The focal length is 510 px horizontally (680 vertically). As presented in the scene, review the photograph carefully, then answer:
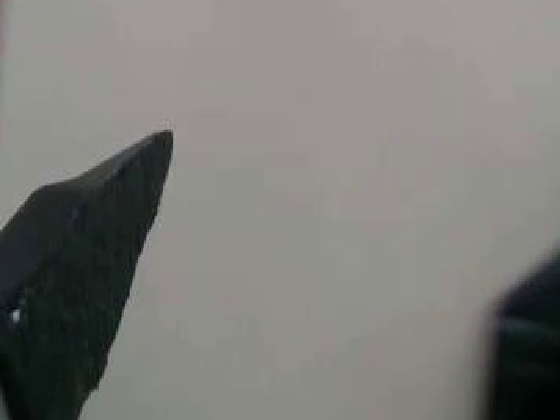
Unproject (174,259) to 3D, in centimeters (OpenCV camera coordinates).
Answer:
(-8.7, 3.1, 45.1)

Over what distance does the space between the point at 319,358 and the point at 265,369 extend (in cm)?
4.7

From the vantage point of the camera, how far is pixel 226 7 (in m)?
0.426

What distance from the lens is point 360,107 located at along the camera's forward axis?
43.0 cm

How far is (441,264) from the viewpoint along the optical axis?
1.447 ft

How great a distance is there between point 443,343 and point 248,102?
0.769 feet

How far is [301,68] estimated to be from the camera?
1.407 ft

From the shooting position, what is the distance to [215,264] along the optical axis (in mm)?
450

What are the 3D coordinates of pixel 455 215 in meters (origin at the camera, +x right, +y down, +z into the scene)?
(0.157, 0.004, 0.436)

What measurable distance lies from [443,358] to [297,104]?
0.700 ft

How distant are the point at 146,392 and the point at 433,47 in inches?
13.19

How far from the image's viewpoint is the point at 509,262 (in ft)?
1.438

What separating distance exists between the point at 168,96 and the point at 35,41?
11.4cm

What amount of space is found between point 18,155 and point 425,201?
34.8 centimetres

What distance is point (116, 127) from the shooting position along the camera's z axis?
0.441 metres

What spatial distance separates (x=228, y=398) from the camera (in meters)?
0.461

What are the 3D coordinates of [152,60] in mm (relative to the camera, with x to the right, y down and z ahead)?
(-105, -95, 434)

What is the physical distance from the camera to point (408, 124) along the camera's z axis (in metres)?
0.430
